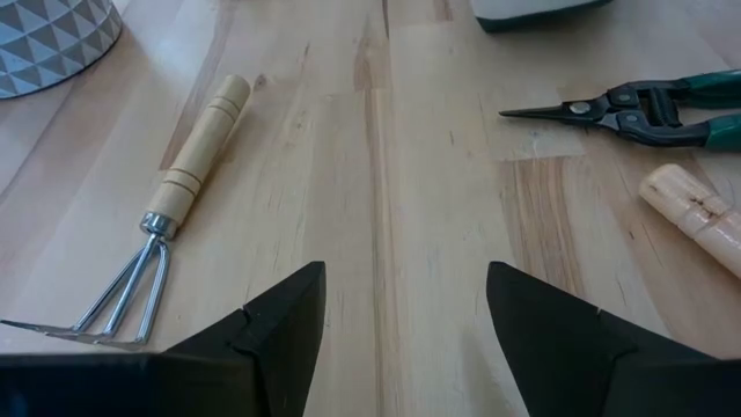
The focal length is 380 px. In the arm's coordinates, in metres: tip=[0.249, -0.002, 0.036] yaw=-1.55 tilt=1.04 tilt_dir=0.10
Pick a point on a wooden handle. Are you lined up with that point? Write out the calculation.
Wooden handle: at (692, 207)
Going straight down, the gripper lands at: (414, 328)
Gap right in the image ≈ 0.106 m
Gap up in the image ≈ 0.034 m
Image right, in the arm's axes = (cos(yaw), sin(yaw)) = (cos(-1.55), sin(-1.55)) = (0.021, -1.000)
Image up, in the arm's axes = (-sin(yaw), cos(yaw)) = (1.000, 0.021)
Move = gap right × image right + gap up × image up = 0.106 × (0.021, -1.000) + 0.034 × (1.000, 0.021) = (0.036, -0.105) m
Goal = tip + move = (0.249, -0.002) + (0.036, -0.105) = (0.285, -0.107) m
Distance to move = √(0.036² + (-0.105)²) = 0.111 m
Lined up (within 0.02 m)? 0.111 ≥ 0.02, so no
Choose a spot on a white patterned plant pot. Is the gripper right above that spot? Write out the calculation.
White patterned plant pot: at (58, 33)
Going straight down, the gripper lands at: (414, 328)
Gap right in the image ≈ -0.230 m
Gap up in the image ≈ 0.201 m
Image right, in the arm's axes = (cos(yaw), sin(yaw)) = (cos(-1.55), sin(-1.55)) = (0.021, -1.000)
Image up, in the arm's axes = (-sin(yaw), cos(yaw)) = (1.000, 0.021)
Move = gap right × image right + gap up × image up = -0.230 × (0.021, -1.000) + 0.201 × (1.000, 0.021) = (0.196, 0.234) m
Goal = tip + move = (0.249, -0.002) + (0.196, 0.234) = (0.445, 0.232) m
Distance to move = √(0.196² + 0.234²) = 0.305 m
Lined up (within 0.02 m)? 0.305 ≥ 0.02, so no
